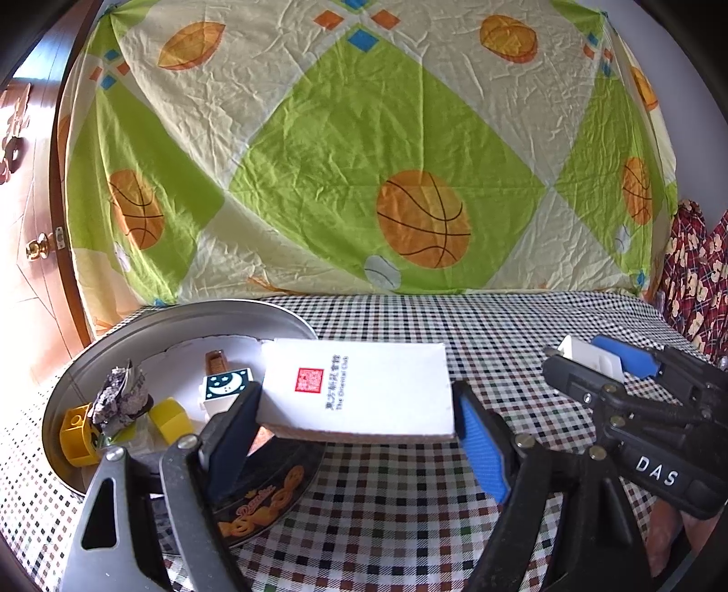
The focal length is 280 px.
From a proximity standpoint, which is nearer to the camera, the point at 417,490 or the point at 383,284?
the point at 417,490

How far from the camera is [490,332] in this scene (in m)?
0.35

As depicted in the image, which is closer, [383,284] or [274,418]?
[274,418]

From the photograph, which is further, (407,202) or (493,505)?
(407,202)

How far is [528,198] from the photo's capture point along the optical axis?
0.38 meters

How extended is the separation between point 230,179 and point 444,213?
342 mm

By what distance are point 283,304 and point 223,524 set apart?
373 mm

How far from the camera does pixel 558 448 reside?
16.2 centimetres

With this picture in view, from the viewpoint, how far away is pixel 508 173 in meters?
0.36

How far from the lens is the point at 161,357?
274mm

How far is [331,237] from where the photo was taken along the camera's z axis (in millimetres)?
423

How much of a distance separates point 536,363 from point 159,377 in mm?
435

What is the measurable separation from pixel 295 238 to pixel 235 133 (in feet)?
0.65

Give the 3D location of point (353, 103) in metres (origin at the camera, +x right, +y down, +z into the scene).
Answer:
(-0.004, -0.299, 0.319)

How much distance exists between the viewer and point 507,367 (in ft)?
0.90

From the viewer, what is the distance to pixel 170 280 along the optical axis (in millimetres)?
418

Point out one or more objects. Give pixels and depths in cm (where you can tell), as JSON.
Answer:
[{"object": "checked tablecloth", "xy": [455, 328], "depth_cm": 36.2}, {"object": "moon-printed cube", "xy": [227, 387], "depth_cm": 17.4}, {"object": "brass knob", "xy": [38, 248]}, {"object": "basketball-print sheet", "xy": [364, 159], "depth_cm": 35.8}, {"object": "round metal tin", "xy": [150, 323], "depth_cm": 26.6}, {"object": "flat white box", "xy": [359, 387], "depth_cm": 10.2}]

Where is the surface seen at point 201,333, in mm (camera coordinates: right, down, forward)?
(-189, 27, 303)
